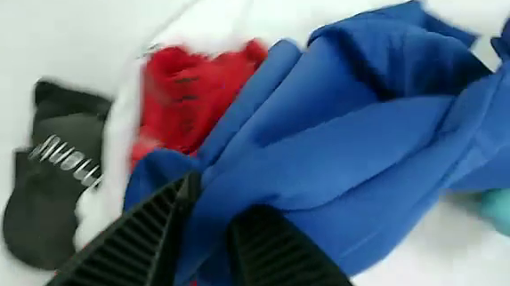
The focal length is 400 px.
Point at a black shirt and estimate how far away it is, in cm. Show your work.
Position in the image: (52, 175)
Edge pixels: (29, 266), (79, 91)
Size in the image = sqrt((79 - 29)^2 + (266 - 91)^2) = 182 px
Real size ≈ 15.2 cm
Distance from the camera = focal length * real size / size in the image = 400 * 15.2 / 182 = 33.4 cm
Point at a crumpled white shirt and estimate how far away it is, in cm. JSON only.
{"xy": [114, 158], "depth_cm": 29.9}
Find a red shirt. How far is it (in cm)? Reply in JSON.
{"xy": [185, 97], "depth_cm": 28.5}
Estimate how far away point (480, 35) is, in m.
0.289
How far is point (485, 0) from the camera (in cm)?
30.2
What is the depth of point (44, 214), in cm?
30.3
